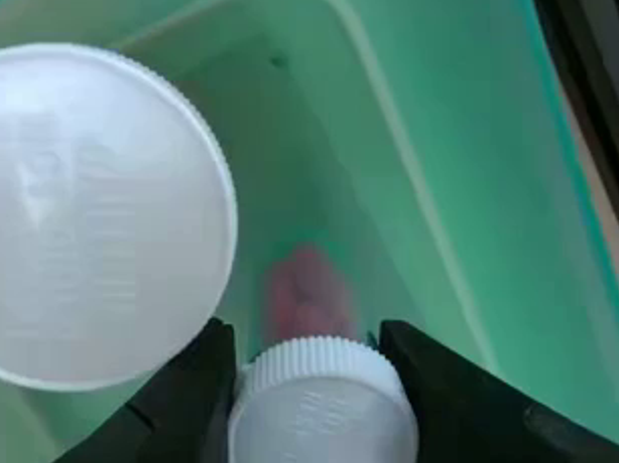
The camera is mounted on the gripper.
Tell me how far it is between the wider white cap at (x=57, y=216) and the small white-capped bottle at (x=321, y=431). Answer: approximately 4.3 centimeters
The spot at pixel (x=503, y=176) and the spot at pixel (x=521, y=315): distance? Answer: approximately 3.6 centimeters
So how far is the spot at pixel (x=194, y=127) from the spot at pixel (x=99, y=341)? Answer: approximately 3.0 centimeters
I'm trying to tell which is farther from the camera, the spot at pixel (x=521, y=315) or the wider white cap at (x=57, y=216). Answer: the spot at pixel (x=521, y=315)
